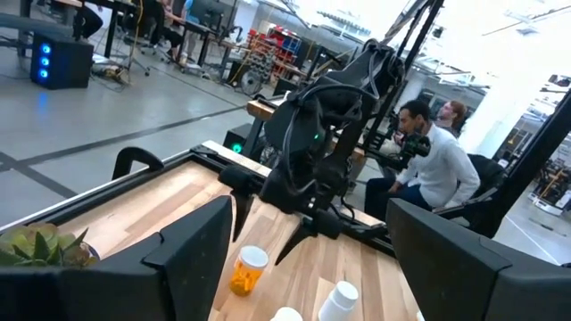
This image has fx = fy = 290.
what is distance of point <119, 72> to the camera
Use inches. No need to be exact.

I'd say 145 in.

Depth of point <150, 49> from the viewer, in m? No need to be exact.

Approximately 5.27 m.

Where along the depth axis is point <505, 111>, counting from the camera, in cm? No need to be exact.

About 428 cm.

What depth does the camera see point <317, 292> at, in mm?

I'd say 526 mm.

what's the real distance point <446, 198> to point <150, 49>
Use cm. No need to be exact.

About 543 cm apart.

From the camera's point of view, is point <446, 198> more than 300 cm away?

No.

